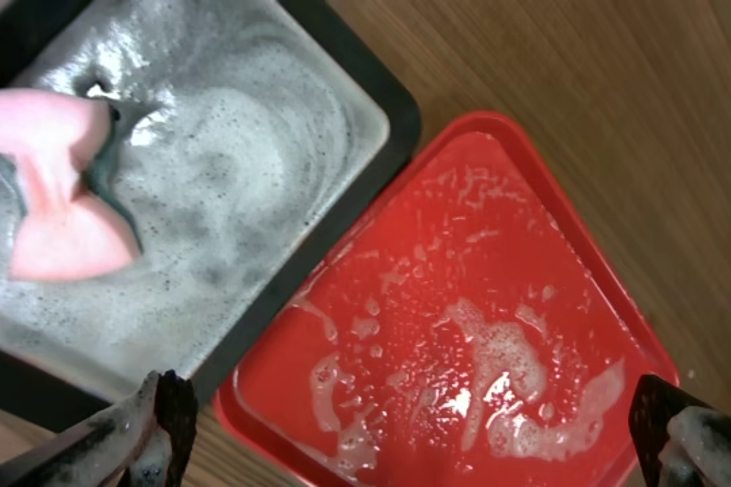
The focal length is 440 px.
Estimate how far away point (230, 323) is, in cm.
28.3
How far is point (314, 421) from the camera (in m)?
0.322
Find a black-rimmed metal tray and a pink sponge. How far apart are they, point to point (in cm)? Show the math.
Black-rimmed metal tray: pixel (383, 122), depth ≈ 30.1 cm
Pink sponge: pixel (60, 190), depth ≈ 23.4 cm
Difference across the image ≈ 17.8 cm
Depth difference = 30.1 − 23.4 = 6.7 cm
Distance = √(difference across the image² + depth difference²) = √(17.8² + 6.7²) = 19.0 cm
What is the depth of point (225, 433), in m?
0.302
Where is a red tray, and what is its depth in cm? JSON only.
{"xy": [628, 337], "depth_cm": 44.2}
